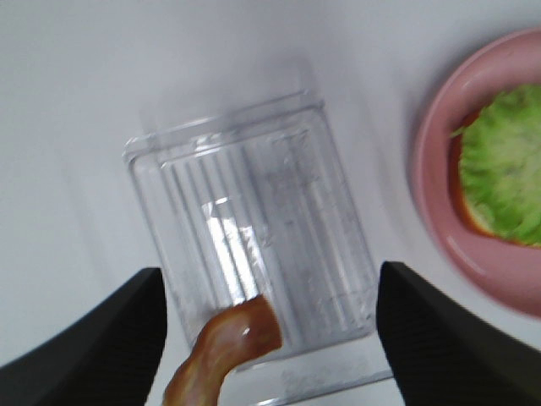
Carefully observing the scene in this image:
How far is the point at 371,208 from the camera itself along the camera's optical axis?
31.6 cm

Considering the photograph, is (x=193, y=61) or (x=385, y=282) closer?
(x=385, y=282)

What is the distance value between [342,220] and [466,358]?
244mm

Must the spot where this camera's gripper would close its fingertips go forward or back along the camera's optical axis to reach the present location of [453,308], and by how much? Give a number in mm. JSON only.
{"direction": "back", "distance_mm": 30}

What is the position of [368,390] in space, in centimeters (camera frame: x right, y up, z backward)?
(7.6, -15.7, -32.2)

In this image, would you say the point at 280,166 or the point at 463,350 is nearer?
the point at 463,350

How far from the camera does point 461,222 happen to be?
1.002 ft

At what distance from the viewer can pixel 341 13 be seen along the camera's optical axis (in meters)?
0.311

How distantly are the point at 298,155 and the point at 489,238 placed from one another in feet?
0.500

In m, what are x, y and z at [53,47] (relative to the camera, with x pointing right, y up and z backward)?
(-0.159, 0.101, -0.311)

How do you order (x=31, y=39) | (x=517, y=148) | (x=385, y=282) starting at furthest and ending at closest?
(x=31, y=39) > (x=517, y=148) > (x=385, y=282)

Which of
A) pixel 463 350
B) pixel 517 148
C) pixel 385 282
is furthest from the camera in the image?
pixel 517 148

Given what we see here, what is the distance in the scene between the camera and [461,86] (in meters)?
0.300

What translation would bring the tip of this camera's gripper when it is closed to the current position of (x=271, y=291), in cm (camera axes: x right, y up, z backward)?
(0.2, -5.0, -19.8)

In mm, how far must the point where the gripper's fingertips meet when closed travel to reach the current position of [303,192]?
198

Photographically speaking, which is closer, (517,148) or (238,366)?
(517,148)

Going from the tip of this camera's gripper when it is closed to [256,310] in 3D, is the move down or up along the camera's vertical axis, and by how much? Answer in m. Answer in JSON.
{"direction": "down", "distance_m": 0.063}

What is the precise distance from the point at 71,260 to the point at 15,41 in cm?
16.7

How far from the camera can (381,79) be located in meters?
0.313

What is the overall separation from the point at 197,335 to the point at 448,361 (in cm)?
26.8

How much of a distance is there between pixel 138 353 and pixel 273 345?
0.770 ft

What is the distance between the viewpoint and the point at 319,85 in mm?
313

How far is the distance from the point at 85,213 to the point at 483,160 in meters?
0.288

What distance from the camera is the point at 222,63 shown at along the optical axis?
0.312 metres

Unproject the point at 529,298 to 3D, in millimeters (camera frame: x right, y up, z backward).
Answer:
(188, -82, -304)

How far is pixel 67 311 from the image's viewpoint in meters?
0.319

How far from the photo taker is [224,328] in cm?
31.1
